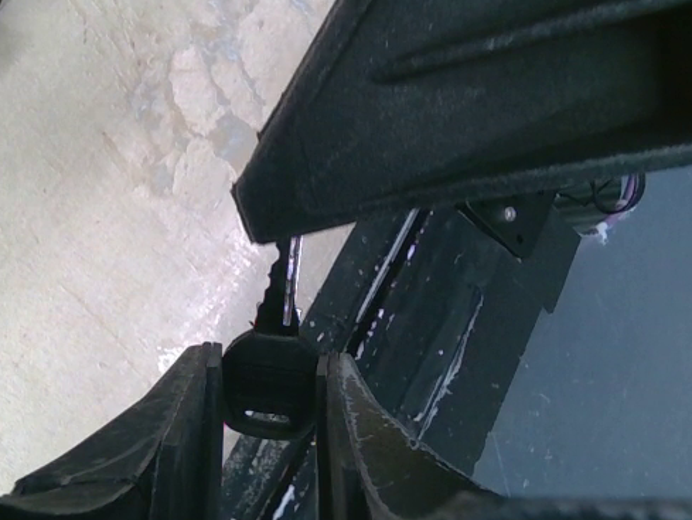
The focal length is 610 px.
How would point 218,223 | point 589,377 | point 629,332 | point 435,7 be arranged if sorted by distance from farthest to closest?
point 629,332 → point 589,377 → point 218,223 → point 435,7

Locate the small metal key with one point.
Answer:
(268,398)

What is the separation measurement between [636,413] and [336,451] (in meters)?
0.461

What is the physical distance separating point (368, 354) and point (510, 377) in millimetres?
112

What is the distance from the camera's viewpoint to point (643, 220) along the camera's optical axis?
500mm

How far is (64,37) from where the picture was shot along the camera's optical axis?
268mm

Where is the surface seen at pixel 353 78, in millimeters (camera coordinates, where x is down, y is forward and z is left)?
(-30, 102, -1)

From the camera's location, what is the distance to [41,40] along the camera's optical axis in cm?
26.2

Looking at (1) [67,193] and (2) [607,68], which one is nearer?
(2) [607,68]

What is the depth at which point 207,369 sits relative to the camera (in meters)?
0.122

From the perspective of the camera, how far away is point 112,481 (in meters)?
0.069

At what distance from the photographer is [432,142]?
0.105 meters

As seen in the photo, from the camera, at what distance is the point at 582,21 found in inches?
3.65

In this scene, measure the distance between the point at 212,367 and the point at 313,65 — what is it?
0.204 feet

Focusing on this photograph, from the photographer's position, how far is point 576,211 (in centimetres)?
44.3

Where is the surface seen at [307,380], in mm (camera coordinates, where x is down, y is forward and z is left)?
(25, 125, 8)

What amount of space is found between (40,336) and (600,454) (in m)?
0.387

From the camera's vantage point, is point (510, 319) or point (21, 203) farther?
point (510, 319)
